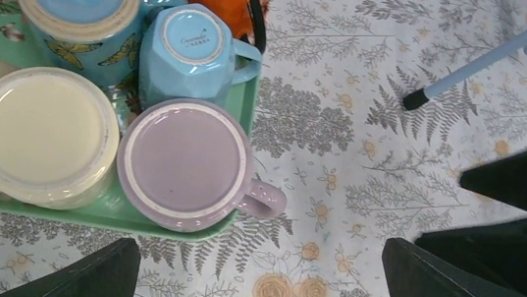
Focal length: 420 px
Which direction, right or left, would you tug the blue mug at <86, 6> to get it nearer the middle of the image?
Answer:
right
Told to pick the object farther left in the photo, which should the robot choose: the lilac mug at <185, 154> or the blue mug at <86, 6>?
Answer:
the blue mug
